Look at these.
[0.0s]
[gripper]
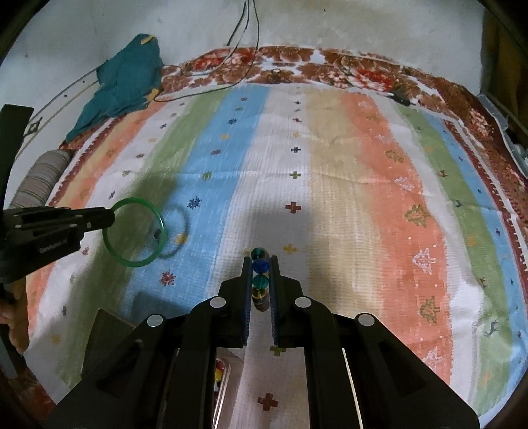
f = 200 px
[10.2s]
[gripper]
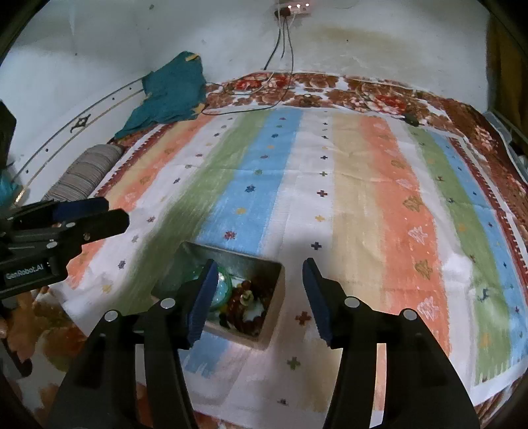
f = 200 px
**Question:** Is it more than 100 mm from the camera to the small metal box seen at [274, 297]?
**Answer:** Yes.

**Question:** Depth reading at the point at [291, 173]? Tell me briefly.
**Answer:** The depth at the point at [291, 173] is 419 mm.

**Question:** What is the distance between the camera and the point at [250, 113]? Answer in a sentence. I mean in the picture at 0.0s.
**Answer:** Seen from the camera, the point at [250, 113] lies at a depth of 425 mm.

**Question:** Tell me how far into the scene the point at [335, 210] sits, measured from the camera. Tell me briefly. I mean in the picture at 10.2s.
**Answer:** The depth of the point at [335, 210] is 338 mm.

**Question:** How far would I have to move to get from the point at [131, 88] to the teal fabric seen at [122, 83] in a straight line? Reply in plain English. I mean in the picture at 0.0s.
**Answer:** Straight-line distance, the point at [131, 88] to the teal fabric seen at [122, 83]: 73 mm.

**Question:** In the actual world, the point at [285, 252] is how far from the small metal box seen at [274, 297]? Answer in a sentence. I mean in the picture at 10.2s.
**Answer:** Taking depth into account, the point at [285, 252] and the small metal box seen at [274, 297] are 111 mm apart.

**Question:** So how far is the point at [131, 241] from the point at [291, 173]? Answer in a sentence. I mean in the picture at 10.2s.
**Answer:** The distance of the point at [131, 241] from the point at [291, 173] is about 360 mm.

